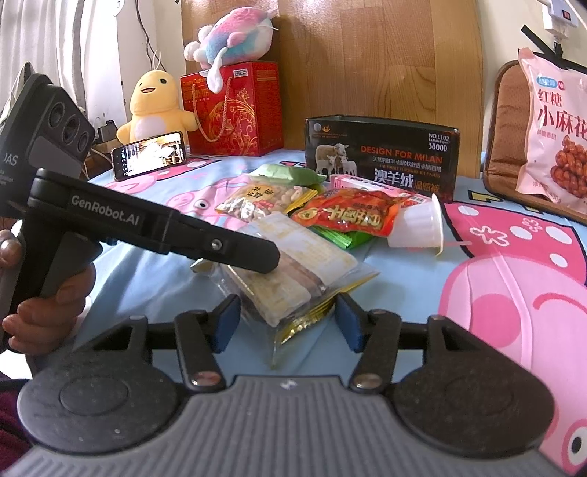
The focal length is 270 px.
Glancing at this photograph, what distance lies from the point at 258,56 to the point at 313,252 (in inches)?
19.15

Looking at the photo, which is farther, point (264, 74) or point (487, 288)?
point (264, 74)

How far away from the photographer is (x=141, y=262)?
0.22 metres

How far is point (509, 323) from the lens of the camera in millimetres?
123

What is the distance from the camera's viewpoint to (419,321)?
0.14 meters

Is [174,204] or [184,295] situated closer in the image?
[184,295]

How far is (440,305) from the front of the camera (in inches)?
5.84

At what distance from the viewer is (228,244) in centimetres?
12.2

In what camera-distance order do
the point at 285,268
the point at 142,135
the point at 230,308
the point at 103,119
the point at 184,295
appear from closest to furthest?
the point at 230,308 → the point at 285,268 → the point at 184,295 → the point at 142,135 → the point at 103,119

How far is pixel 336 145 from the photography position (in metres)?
0.33

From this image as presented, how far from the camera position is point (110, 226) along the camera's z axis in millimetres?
92

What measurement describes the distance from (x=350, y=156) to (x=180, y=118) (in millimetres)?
396

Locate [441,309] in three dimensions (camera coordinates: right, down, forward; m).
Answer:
(0.096, 0.045, 0.146)

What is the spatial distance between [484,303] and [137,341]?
0.19 m

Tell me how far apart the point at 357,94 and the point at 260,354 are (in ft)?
1.61

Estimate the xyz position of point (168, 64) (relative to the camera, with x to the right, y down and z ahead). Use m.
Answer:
(-0.369, -0.538, 0.678)

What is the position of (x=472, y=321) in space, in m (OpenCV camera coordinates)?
(0.112, 0.052, 0.132)

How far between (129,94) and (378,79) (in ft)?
2.31

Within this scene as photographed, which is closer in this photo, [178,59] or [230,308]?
[230,308]

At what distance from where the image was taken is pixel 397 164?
294 mm

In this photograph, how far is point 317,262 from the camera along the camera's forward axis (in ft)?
0.47

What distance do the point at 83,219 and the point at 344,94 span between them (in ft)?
1.69

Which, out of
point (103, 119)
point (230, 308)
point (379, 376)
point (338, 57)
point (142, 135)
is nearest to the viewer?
point (379, 376)
